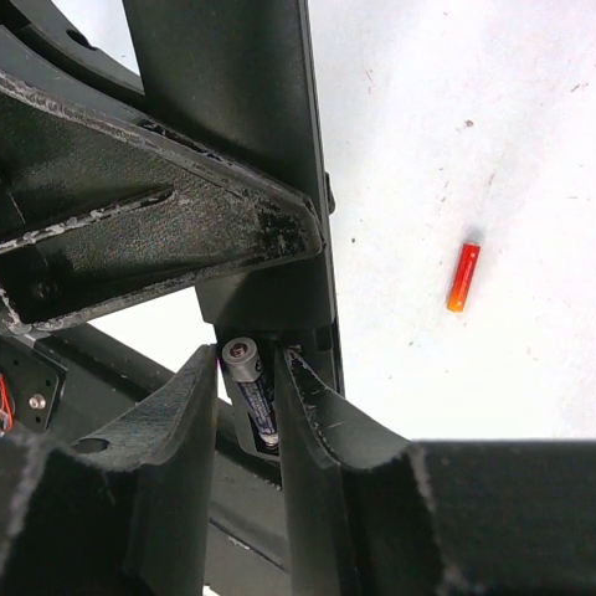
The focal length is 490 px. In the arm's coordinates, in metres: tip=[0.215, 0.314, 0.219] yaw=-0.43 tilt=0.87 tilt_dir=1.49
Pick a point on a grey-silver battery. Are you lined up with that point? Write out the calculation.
Grey-silver battery: at (240, 353)
Spot straight below the gripper: (245, 355)
Error right in the picture: about 0.000 m
Error up in the picture: about 0.001 m
Picture right, in the arm's axes = (cos(yaw), sin(yaw)) = (cos(-0.43), sin(-0.43)) = (0.909, -0.417)
Picture up, in the arm's axes = (-sin(yaw), cos(yaw)) = (0.417, 0.909)
Move = error right * picture right + error up * picture up = 0.000 * (0.909, -0.417) + 0.001 * (0.417, 0.909) = (0.000, 0.001) m
New position = tip + move = (0.215, 0.314) + (0.000, 0.001) = (0.215, 0.315) m
Length of the move = sqrt(0.000^2 + 0.001^2) = 0.001 m
Lined up (within 0.02 m)? 0.001 < 0.02, so yes
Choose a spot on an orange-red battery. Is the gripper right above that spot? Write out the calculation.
Orange-red battery: at (469, 255)
Spot straight below the gripper: (245, 355)
Error right in the picture: about 0.068 m
Error up in the picture: about 0.030 m
Picture right, in the arm's axes = (cos(yaw), sin(yaw)) = (cos(-0.43), sin(-0.43)) = (0.909, -0.417)
Picture up, in the arm's axes = (-sin(yaw), cos(yaw)) = (0.417, 0.909)
Move = error right * picture right + error up * picture up = 0.068 * (0.909, -0.417) + 0.030 * (0.417, 0.909) = (0.074, -0.001) m
New position = tip + move = (0.215, 0.314) + (0.074, -0.001) = (0.289, 0.313) m
Length of the move = sqrt(0.074^2 + (-0.001)^2) = 0.074 m
Lined up (within 0.02 m)? 0.074 >= 0.02, so no
